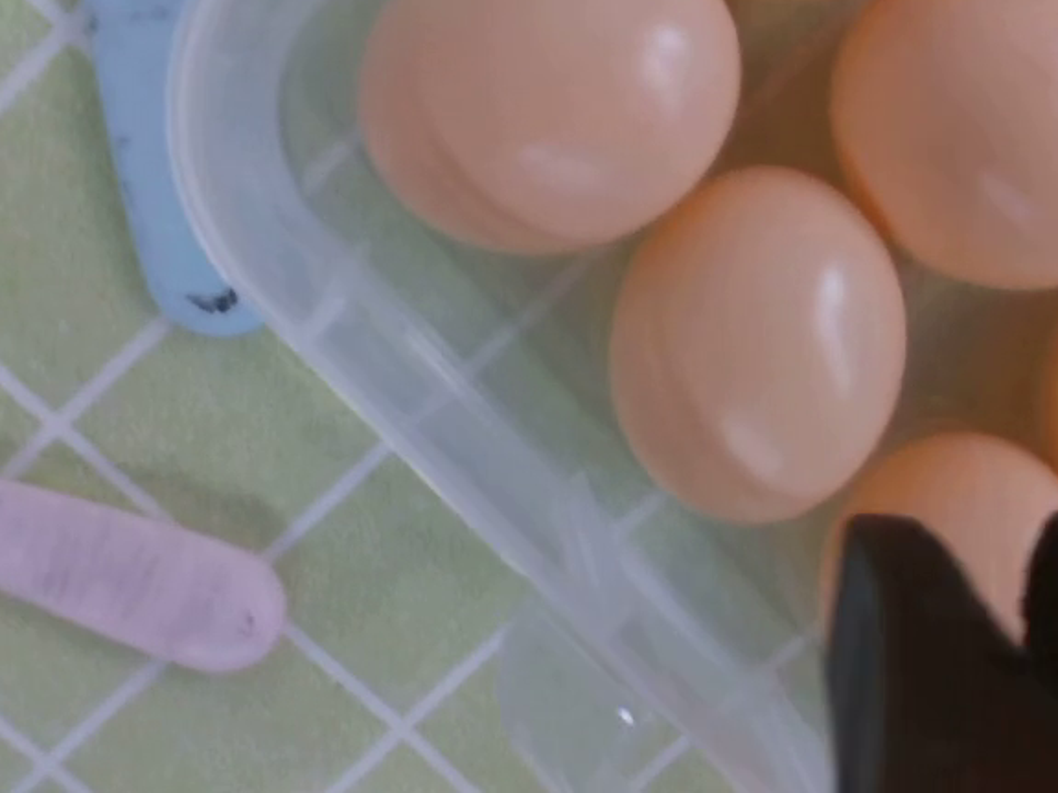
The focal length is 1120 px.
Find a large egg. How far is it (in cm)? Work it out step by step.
Location: (549, 98)
Edges: (361, 82), (738, 82)
Size in the image = 738 - 361 = 377 px
Physical size ≈ 5.0 cm
Depth = focal length × physical size / size in the image = 1120 × 5.0 / 377 = 14.9 cm
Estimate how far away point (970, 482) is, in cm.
17.6
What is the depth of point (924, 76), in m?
0.153
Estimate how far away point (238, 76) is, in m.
0.176
